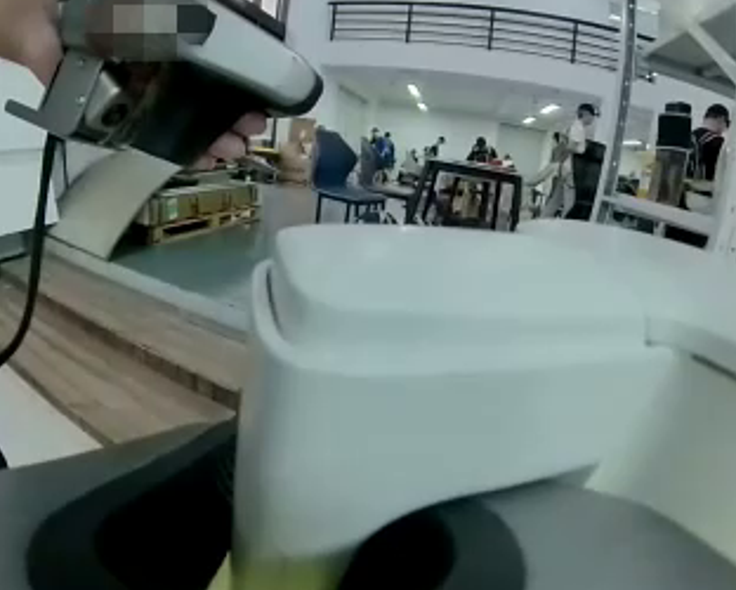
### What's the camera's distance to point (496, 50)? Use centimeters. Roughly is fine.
557 centimetres

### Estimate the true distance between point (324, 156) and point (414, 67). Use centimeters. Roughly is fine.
515 centimetres

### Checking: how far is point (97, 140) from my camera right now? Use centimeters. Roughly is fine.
16 centimetres

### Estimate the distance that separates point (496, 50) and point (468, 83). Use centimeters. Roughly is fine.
83 centimetres

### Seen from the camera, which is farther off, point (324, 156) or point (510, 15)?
Point (510, 15)

